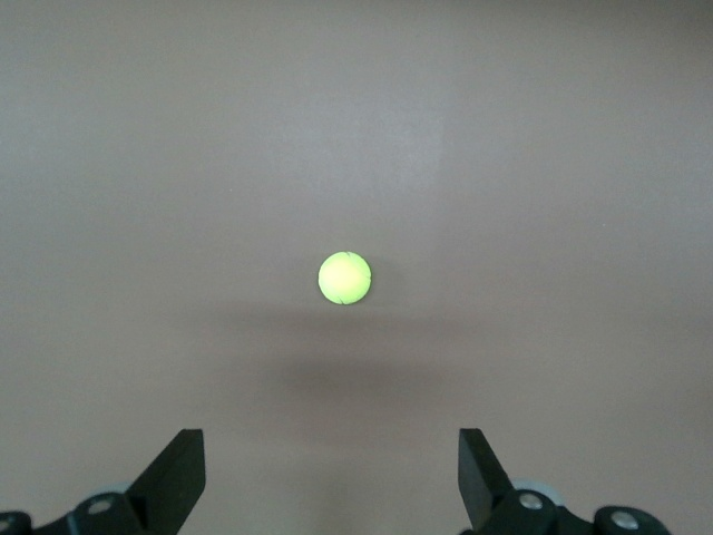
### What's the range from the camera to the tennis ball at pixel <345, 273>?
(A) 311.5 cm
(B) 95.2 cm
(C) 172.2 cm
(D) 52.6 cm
D

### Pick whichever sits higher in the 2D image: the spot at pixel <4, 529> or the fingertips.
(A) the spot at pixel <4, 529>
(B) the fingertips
B

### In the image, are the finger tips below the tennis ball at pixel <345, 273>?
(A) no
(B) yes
B

